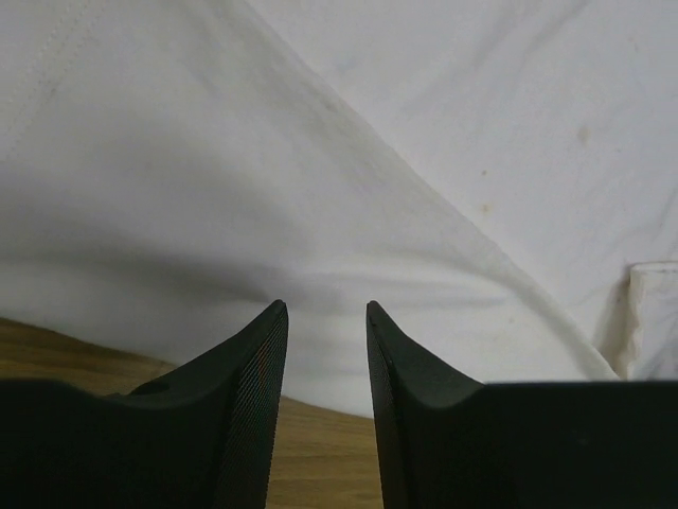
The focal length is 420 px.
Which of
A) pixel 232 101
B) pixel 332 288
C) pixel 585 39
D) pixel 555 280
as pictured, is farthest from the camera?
pixel 555 280

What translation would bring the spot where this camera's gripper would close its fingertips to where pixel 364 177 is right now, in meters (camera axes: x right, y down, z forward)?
(0.016, -0.053, 0.022)

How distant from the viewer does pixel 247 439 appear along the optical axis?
89 millimetres

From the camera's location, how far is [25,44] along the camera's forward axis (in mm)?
107

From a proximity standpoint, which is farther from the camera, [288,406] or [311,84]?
[288,406]

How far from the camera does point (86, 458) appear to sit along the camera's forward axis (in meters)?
0.040

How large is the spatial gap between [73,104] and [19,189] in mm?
28

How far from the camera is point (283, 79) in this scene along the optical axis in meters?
0.143

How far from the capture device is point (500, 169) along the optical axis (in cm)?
21.6

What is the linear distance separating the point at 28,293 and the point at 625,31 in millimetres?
328

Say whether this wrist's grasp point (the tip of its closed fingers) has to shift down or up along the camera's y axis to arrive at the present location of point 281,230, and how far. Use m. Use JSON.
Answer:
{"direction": "up", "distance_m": 0.030}

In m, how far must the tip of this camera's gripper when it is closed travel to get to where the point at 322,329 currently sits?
0.032

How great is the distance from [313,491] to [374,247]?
127mm

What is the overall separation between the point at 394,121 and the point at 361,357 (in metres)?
0.108

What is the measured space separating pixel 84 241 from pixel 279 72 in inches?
3.28

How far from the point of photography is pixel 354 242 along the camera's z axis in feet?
0.577

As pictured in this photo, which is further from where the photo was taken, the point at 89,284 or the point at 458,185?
the point at 458,185

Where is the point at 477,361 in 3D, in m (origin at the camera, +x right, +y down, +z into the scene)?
(0.082, 0.061, 0.249)

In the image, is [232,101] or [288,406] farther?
[288,406]

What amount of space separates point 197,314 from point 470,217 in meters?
0.140

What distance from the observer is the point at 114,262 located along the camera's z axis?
0.130 metres

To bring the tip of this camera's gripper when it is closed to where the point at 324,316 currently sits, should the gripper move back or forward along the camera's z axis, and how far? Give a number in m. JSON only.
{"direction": "forward", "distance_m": 0.029}

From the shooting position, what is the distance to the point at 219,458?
7.1 cm

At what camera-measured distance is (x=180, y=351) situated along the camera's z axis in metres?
0.150

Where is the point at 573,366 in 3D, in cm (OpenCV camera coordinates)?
(17.8, 8.2, 31.7)

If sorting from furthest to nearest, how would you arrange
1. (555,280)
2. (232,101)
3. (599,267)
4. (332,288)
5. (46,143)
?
(599,267) → (555,280) → (332,288) → (232,101) → (46,143)

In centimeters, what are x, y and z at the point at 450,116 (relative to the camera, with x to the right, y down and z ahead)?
(5.0, -6.5, 18.9)
